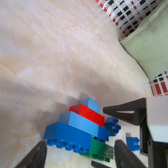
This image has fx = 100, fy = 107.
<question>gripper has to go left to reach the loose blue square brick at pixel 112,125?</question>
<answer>no</answer>
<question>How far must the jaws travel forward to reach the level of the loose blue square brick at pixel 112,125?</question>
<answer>4.1 inches</answer>
